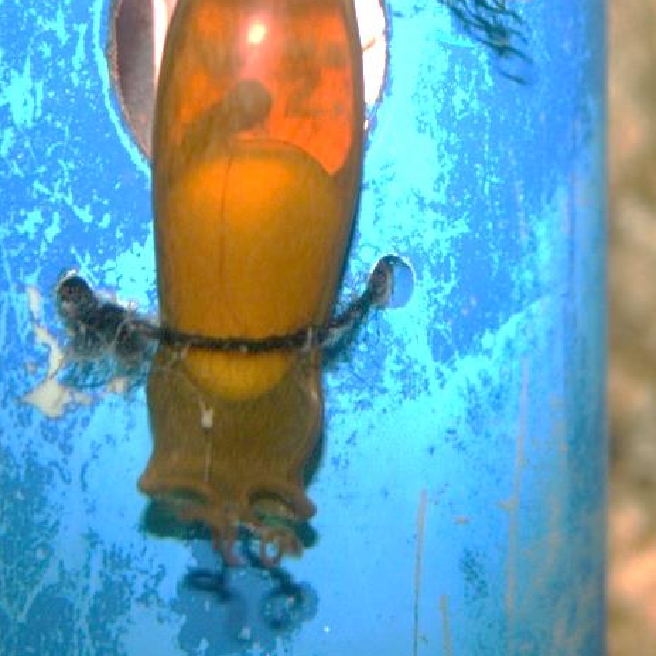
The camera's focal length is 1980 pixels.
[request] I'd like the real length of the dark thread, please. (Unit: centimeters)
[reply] ~2.7 centimeters.
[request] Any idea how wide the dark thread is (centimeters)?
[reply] ~0.1 centimeters.
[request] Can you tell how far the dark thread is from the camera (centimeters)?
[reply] ~16.2 centimeters.
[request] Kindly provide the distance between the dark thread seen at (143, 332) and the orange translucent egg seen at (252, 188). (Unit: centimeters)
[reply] ~2.3 centimeters.
